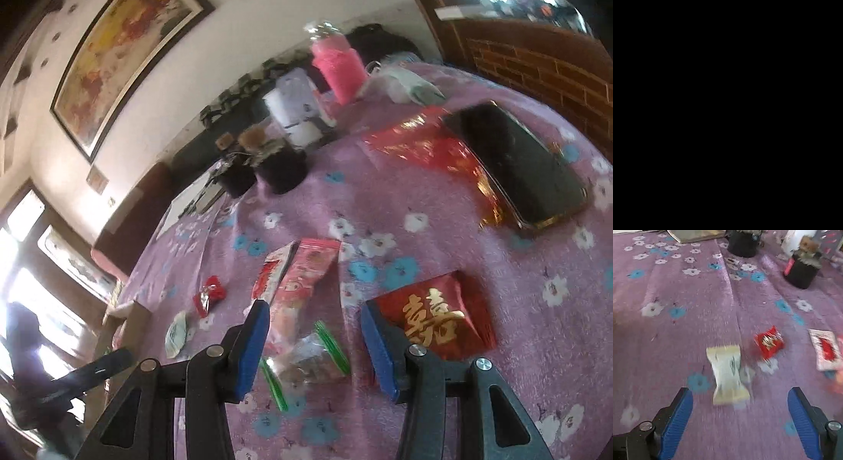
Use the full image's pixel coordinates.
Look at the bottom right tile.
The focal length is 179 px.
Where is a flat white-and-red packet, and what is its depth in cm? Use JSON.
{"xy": [826, 350], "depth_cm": 22.2}
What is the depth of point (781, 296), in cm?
26.8
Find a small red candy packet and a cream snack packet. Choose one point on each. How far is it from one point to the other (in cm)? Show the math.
Small red candy packet: pixel (769, 343), depth: about 20.1 cm
Cream snack packet: pixel (728, 376), depth: about 16.5 cm
Gap across the image: about 5.4 cm
Depth gap = 20.1 - 16.5 = 3.6 cm
Distance = sqrt(gap across the image^2 + depth gap^2) = sqrt(5.4^2 + 3.6^2) = 6.5 cm
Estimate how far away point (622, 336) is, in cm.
16.5
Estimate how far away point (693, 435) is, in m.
0.136
